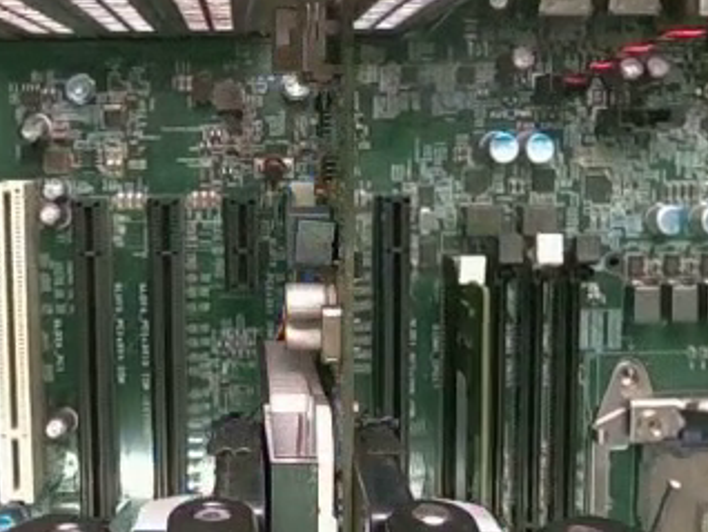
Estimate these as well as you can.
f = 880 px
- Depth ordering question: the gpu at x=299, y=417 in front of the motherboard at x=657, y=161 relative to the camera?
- yes
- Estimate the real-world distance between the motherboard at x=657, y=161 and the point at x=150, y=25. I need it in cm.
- around 14.3 centimeters
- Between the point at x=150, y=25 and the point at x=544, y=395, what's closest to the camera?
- the point at x=150, y=25
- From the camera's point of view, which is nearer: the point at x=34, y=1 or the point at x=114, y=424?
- the point at x=34, y=1
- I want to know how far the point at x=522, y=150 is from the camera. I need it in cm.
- around 24.5 centimeters
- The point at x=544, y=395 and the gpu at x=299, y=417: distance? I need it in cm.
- around 13.0 centimeters
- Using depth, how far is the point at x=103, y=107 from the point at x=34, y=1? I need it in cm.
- around 7.2 centimeters
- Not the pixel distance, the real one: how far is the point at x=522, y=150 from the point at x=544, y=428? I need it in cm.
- around 7.8 centimeters
